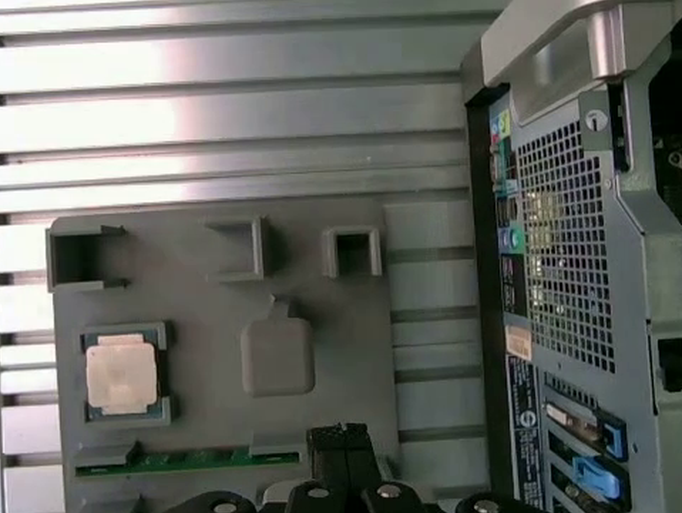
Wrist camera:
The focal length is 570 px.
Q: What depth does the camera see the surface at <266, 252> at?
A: About 35.0 cm.
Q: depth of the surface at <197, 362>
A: 36.5 cm from the camera.
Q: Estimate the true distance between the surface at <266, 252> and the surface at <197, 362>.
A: Roughly 8.7 cm.
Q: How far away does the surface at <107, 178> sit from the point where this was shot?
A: Roughly 36.5 cm.
